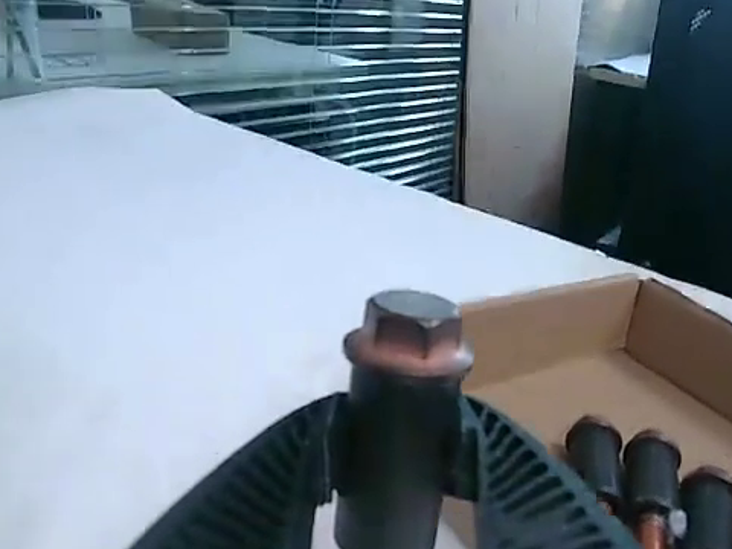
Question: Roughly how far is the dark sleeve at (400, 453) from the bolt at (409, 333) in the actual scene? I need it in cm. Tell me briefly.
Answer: That's roughly 2.1 centimetres.

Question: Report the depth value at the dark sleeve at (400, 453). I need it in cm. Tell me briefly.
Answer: Maybe 11.6 centimetres.

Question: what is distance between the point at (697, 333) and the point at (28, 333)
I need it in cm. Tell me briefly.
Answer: It's about 29.0 centimetres.

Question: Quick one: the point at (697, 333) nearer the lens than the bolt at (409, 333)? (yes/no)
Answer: No

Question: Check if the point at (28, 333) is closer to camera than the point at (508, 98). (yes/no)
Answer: Yes

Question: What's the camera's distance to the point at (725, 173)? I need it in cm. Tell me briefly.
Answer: About 61.6 centimetres.

